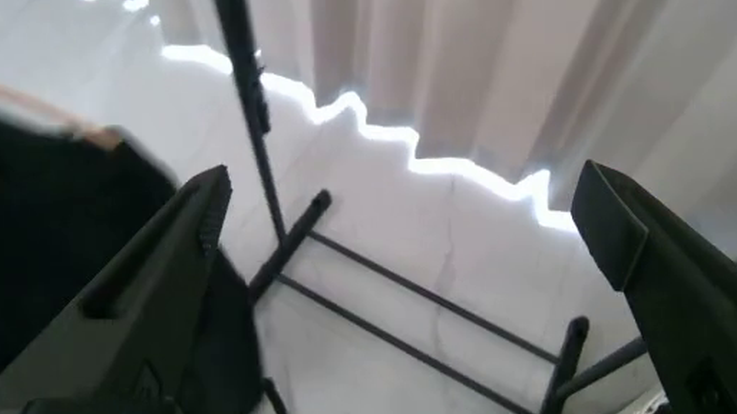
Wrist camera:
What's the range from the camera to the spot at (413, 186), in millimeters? About 1280 millimeters
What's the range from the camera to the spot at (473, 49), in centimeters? About 96.4 centimeters
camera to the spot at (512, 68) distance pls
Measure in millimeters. About 954 millimeters
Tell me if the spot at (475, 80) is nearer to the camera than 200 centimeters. Yes
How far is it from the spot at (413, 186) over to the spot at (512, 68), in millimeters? About 438 millimeters
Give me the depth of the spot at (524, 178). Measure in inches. About 46.0 inches
